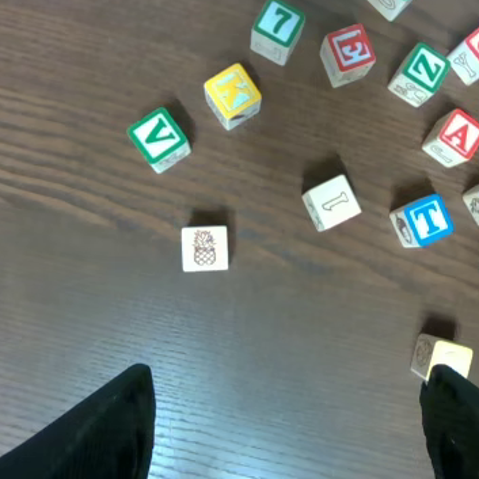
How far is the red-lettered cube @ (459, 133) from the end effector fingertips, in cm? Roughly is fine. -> around 29 cm
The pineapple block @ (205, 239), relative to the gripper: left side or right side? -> left
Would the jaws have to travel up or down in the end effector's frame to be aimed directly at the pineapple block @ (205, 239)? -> down
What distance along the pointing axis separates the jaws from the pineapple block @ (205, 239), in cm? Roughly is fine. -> around 20 cm
